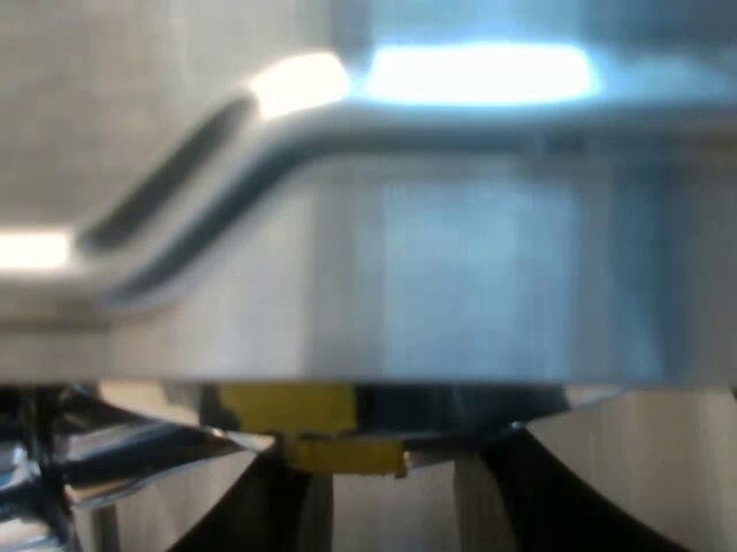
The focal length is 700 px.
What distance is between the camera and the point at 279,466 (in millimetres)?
89
